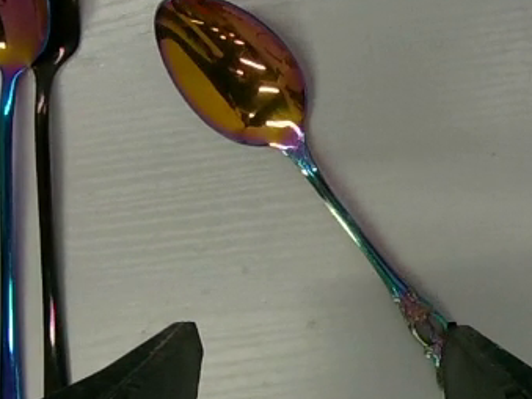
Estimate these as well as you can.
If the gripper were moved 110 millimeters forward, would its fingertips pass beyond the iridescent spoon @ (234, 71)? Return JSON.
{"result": true}
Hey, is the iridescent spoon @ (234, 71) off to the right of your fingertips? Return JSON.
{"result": false}
